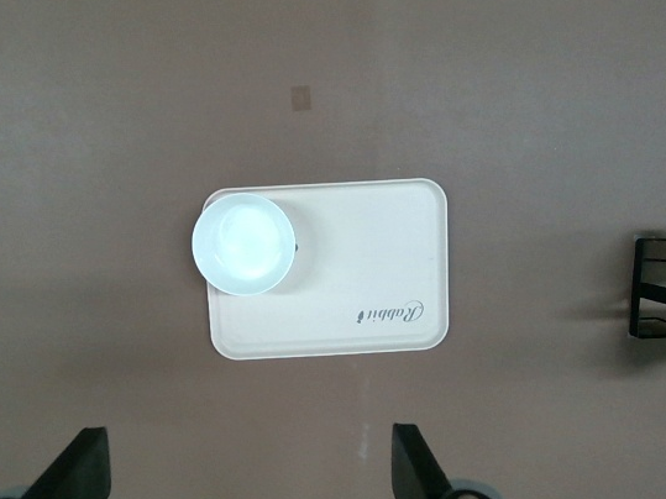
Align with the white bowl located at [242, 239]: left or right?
left
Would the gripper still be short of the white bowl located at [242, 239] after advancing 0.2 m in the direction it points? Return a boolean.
true
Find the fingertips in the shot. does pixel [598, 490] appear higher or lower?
lower
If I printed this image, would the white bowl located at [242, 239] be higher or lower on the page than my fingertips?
higher
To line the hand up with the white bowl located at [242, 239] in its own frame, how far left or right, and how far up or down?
left 0.040 m / up 0.043 m
